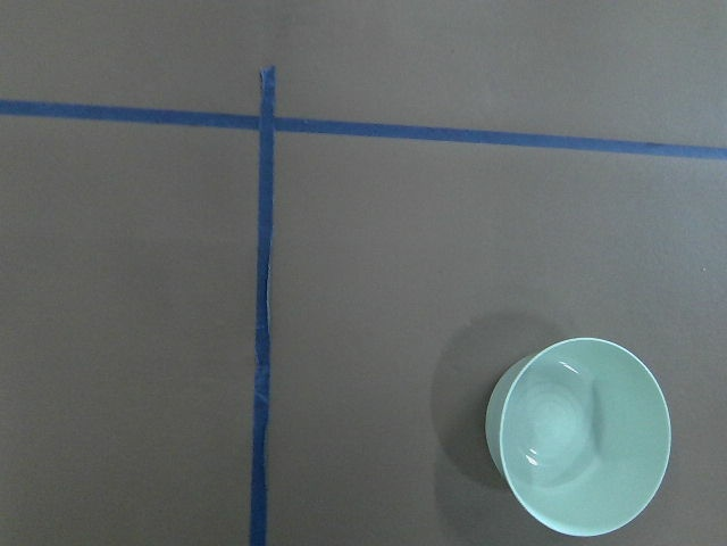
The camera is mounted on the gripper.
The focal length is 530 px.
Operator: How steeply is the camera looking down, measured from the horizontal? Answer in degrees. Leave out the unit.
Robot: 76
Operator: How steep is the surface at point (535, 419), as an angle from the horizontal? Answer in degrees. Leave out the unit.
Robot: 2
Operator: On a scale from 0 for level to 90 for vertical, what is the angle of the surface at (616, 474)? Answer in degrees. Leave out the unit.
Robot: 51
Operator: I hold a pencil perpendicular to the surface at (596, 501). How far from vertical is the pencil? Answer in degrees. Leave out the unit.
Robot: 54
